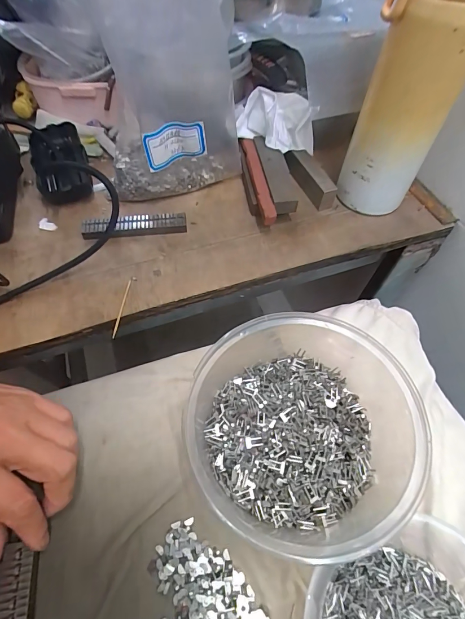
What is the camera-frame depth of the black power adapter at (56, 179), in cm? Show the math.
Edge pixels: (50, 125), (70, 203)
Physical size across the view ≈ 8.6 cm
Apparent size = √((70 - 50)² + (203 - 125)²) = 81 px
Focal length ≈ 340 px
Distance = focal length · physical size / apparent size = 340 · 8.6 / 81 = 36.1 cm
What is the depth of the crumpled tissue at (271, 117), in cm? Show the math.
Edge pixels: (235, 111), (317, 111)
Physical size across the view ≈ 8.8 cm
Apparent size = 317 - 235 = 82 px
Distance = focal length · physical size / apparent size = 340 · 8.8 / 82 = 36.5 cm
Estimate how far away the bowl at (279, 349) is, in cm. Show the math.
Edge pixels: (307, 313), (307, 563)
Physical size across the view ≈ 16.7 cm
Apparent size = 563 - 313 = 250 px
Distance = focal length · physical size / apparent size = 340 · 16.7 / 250 = 22.7 cm
